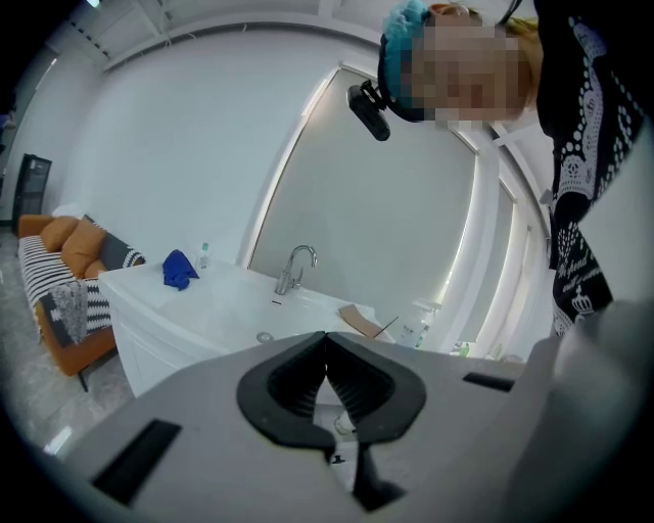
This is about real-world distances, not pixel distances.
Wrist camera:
What's the as-the-crow-flies distance from pixel (245,163) to pixel (465,229)? Answer in a sentence. -> Going straight from pixel (245,163) to pixel (465,229) covers 1790 mm.
Work out how far pixel (411,248) is from the camera's viewpoint. Answer in a sentence. -> Measured from the camera, pixel (411,248) is 1058 mm away.
How far is pixel (254,248) from where the picture was taken? Answer in a sentence. -> The camera is separated from pixel (254,248) by 894 mm.
Estimate the distance between the camera and pixel (465,229). Answer in a sentence. -> Seen from the camera, pixel (465,229) lies at a depth of 1133 mm.
In the actual world, pixel (209,198) is how far from pixel (254,248)? Answer in a sentence. -> Between pixel (209,198) and pixel (254,248), the distance is 381 mm.
Measured from the camera, is pixel (209,198) farther than pixel (419,181)? Reply YES or NO. -> NO.
Please tell me the depth of pixel (360,189) as seen from the camera. Answer in a sentence. -> The camera sees pixel (360,189) at a depth of 945 mm.
How far does the camera sit from pixel (245,163)? Answer in a sentence. -> The estimated depth of pixel (245,163) from the camera is 670 mm.
